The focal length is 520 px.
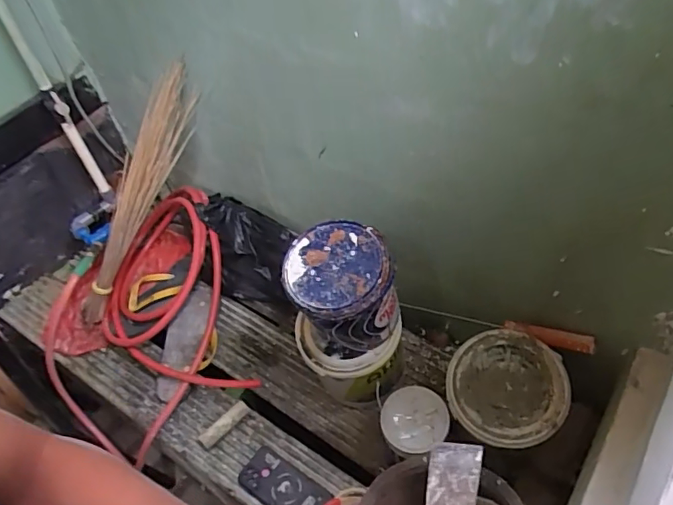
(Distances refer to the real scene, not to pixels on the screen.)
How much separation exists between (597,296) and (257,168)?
2.032 ft

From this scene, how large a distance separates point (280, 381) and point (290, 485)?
20.5cm

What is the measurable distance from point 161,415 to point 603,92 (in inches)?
35.89

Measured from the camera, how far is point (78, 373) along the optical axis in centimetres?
108.2

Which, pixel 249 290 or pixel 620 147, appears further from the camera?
pixel 249 290

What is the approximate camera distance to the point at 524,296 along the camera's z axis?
825 mm

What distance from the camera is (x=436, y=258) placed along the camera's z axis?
895mm

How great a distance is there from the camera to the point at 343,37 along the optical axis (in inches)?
25.63

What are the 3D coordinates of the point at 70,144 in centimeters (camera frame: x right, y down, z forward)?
(-54.7, -22.1, 109.7)

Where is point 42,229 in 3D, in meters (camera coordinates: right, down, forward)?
(-0.657, -0.050, 1.190)

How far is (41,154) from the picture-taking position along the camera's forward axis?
3.591 ft

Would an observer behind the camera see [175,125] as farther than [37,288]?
No

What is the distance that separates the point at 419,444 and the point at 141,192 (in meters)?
0.658

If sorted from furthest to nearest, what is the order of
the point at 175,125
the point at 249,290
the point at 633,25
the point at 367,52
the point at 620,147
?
1. the point at 249,290
2. the point at 175,125
3. the point at 367,52
4. the point at 620,147
5. the point at 633,25

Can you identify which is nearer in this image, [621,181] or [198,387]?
[621,181]

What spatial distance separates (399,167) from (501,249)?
0.661 ft

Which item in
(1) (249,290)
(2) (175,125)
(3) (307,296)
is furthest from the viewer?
(1) (249,290)

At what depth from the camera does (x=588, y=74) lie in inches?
20.59

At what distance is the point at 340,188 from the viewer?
34.92 inches

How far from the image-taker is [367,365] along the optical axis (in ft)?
2.773

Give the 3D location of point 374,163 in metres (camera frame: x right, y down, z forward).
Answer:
(0.058, -0.135, 0.806)

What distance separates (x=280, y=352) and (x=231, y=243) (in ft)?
0.811

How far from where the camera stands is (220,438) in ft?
3.202
